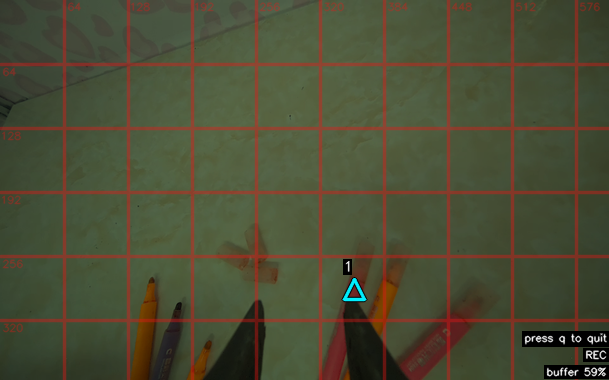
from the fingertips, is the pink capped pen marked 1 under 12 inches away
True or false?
true

